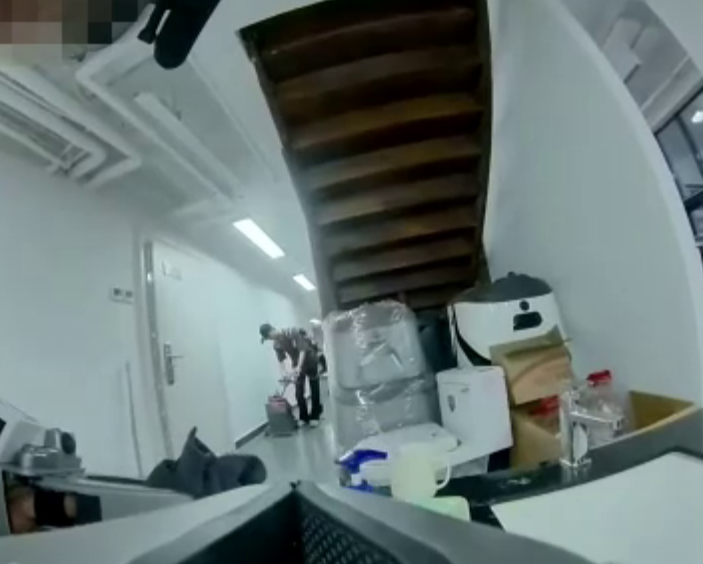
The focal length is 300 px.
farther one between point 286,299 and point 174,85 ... Point 286,299
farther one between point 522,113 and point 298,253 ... Point 298,253
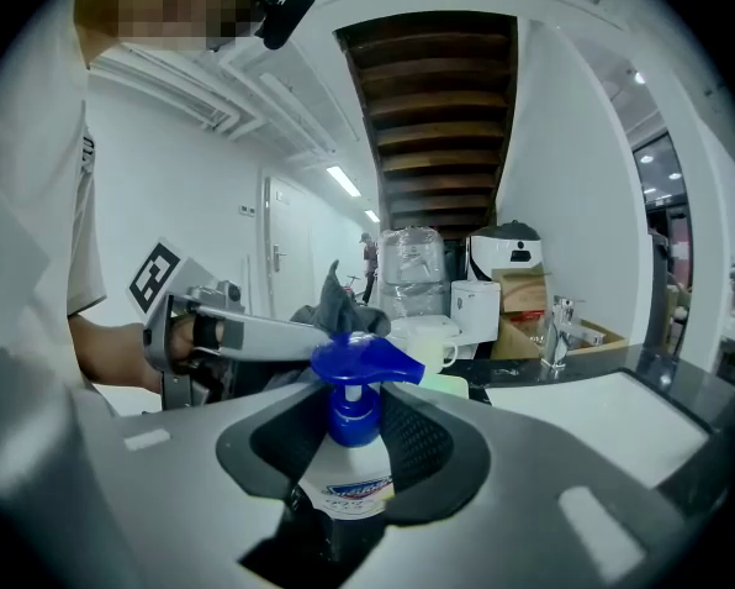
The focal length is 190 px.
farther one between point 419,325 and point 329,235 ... Point 329,235
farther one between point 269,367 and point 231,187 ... Point 231,187
